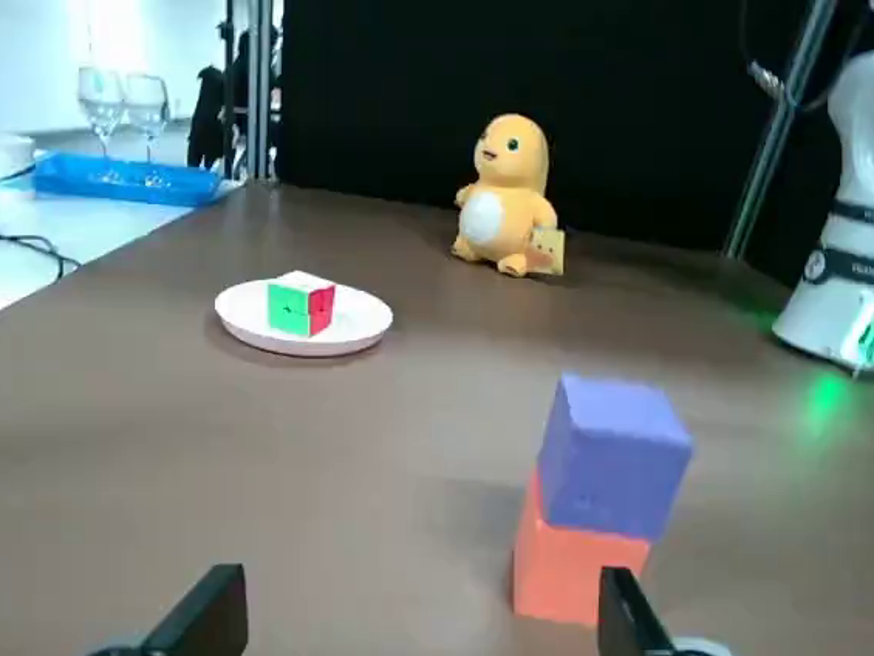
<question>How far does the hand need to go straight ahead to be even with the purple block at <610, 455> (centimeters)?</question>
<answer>13.2</answer>
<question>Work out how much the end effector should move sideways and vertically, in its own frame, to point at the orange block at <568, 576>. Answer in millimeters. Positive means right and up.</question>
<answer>[+64, -75]</answer>
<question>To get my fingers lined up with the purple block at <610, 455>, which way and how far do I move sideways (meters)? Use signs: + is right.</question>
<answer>+0.078</answer>
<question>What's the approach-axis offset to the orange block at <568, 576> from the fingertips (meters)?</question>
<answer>0.157</answer>
